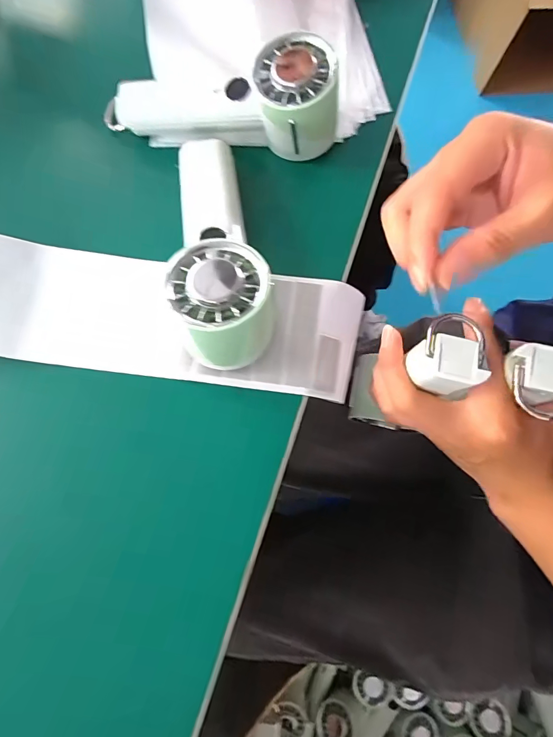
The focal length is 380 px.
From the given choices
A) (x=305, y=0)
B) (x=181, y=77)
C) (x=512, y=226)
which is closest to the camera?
(x=512, y=226)

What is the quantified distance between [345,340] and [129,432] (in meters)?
0.35

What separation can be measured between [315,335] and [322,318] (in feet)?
0.05

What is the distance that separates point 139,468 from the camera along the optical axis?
0.48 m

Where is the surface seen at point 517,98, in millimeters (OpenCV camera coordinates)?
(816, -916, 1238)

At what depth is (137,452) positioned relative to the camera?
49.6 cm

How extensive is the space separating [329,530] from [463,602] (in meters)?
0.14

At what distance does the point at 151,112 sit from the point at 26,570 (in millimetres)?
422

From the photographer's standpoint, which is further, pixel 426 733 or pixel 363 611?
pixel 426 733

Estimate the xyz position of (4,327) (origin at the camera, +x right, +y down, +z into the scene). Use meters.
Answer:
(-0.193, -0.030, 0.270)

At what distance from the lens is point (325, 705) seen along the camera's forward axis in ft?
2.12

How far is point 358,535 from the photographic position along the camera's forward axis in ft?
1.41

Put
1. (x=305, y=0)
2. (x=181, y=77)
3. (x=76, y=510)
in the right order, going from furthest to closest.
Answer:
(x=76, y=510) > (x=305, y=0) > (x=181, y=77)

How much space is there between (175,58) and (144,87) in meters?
0.04

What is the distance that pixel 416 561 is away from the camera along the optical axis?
410 mm

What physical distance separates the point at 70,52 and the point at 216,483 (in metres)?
0.50

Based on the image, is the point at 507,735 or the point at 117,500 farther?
the point at 507,735

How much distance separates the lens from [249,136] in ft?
0.99

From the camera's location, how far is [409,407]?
0.26m

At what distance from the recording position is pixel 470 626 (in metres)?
0.37

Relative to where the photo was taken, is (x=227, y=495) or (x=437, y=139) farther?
(x=437, y=139)

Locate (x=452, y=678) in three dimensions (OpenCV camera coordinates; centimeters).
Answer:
(14.8, 25.9, 34.6)

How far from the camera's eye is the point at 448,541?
0.41m
